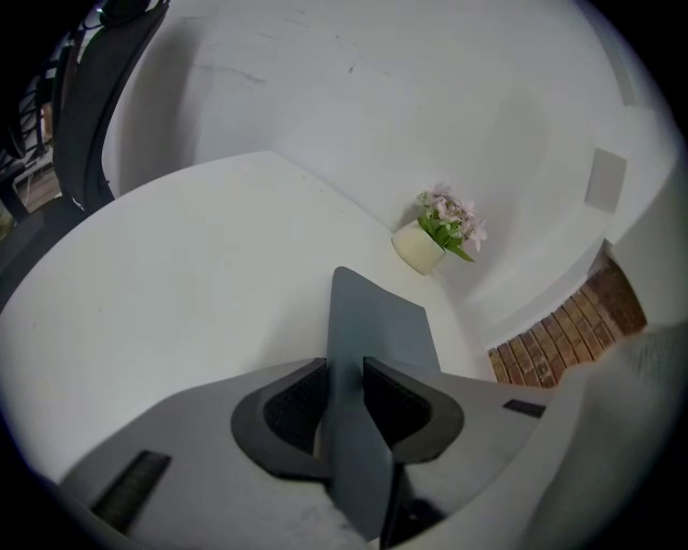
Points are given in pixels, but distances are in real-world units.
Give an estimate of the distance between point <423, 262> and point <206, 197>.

roughly 39.4 cm

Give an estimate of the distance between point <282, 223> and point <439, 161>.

roughly 39.9 cm

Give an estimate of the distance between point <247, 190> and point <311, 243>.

roughly 10.7 cm

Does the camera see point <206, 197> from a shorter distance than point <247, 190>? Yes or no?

yes

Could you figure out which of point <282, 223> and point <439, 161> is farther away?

point <439, 161>

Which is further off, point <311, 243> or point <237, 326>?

point <311, 243>

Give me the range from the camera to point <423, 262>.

roughly 35.2 cm

